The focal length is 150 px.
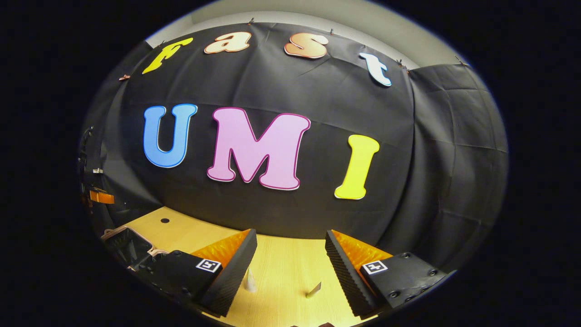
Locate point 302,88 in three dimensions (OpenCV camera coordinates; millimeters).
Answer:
(41, -339, 476)

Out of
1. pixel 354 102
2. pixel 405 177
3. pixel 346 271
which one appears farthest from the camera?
pixel 405 177

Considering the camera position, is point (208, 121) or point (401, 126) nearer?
point (208, 121)

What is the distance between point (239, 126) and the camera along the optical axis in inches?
18.66

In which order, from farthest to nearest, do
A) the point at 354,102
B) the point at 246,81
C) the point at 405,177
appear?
the point at 405,177, the point at 354,102, the point at 246,81

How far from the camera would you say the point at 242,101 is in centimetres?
45.9

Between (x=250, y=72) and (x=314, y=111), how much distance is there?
31.4 centimetres

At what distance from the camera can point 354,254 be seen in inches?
3.29

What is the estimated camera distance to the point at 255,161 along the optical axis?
0.508m

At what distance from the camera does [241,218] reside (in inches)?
22.91

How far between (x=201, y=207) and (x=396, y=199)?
1.000 meters

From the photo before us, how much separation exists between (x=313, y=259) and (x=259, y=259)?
0.231 metres

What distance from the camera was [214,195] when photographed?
0.535m

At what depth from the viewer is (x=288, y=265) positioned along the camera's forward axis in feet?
1.495

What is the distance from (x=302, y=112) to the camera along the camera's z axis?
49.2 centimetres

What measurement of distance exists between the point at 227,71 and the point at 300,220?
0.787 m

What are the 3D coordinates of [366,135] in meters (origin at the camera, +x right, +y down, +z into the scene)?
(0.312, -0.153, 0.534)

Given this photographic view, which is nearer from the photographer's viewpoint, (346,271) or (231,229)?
(346,271)

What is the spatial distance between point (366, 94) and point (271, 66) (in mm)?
428

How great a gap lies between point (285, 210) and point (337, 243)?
491mm

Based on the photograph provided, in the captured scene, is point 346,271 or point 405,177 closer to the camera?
point 346,271

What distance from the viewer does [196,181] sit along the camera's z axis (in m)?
0.505

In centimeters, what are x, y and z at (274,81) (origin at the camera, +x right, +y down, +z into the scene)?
(-6.3, -36.7, 45.8)
